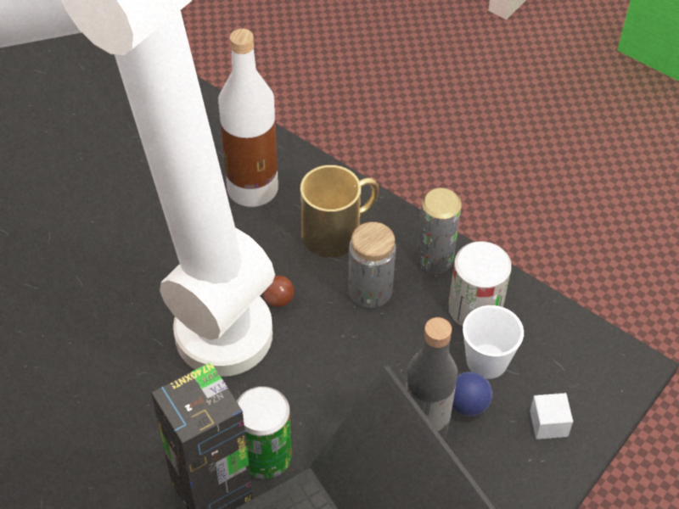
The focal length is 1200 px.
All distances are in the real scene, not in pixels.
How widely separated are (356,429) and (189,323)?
260mm

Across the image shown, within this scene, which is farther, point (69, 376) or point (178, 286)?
point (69, 376)

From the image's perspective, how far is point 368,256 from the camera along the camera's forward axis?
1.574 meters

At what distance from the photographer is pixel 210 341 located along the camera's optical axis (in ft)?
5.192

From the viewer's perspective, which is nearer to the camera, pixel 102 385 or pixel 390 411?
pixel 390 411

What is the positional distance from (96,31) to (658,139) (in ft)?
7.233

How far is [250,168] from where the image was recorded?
5.603 ft

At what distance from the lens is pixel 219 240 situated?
143.6 centimetres

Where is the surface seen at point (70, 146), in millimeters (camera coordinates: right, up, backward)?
(-411, 166, -1844)

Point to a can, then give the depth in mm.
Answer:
[266,431], 1416 mm

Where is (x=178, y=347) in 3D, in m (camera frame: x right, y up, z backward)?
(-0.214, -0.124, -1.602)

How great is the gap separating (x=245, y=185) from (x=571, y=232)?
1.390 meters

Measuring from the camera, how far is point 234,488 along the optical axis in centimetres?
144.5

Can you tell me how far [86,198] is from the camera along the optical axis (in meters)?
1.783

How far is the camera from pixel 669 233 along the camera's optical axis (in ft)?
9.636

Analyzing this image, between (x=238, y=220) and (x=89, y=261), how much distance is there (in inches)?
8.70

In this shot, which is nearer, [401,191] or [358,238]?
[358,238]

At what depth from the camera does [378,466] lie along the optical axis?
1.429 m
